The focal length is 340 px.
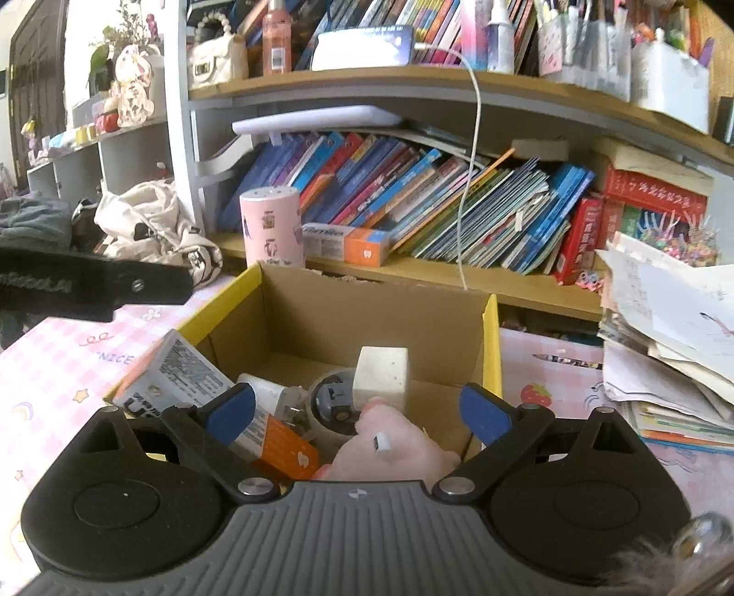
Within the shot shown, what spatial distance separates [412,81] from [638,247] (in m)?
0.398

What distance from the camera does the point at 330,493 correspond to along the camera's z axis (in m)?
0.055

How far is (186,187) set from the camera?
53.0 centimetres

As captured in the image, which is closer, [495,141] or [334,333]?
[334,333]

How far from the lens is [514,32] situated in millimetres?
285

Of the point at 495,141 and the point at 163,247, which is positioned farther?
the point at 163,247

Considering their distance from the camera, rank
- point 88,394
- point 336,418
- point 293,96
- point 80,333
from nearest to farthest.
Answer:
1. point 336,418
2. point 88,394
3. point 80,333
4. point 293,96

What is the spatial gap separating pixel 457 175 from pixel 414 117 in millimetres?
133

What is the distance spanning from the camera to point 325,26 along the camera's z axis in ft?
1.314

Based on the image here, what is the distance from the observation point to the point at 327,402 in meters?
0.279

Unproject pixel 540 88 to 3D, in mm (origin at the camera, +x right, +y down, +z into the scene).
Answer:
(216, -253, 296)

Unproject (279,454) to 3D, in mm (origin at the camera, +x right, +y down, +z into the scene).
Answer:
(-51, 100, 211)

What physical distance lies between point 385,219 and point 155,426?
502 millimetres

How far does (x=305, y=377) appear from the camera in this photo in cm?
37.0

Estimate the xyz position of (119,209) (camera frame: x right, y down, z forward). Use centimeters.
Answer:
(-42.5, -17.4, 49.2)

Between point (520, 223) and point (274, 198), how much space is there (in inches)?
13.78

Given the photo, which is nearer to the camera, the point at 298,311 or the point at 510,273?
the point at 298,311

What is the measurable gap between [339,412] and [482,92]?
0.457 meters

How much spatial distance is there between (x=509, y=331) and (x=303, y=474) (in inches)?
13.49

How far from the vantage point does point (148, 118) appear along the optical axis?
0.501m

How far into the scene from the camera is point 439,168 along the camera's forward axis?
47.0cm

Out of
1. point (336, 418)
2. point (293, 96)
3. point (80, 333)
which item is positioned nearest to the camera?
point (336, 418)

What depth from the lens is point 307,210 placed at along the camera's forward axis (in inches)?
22.49
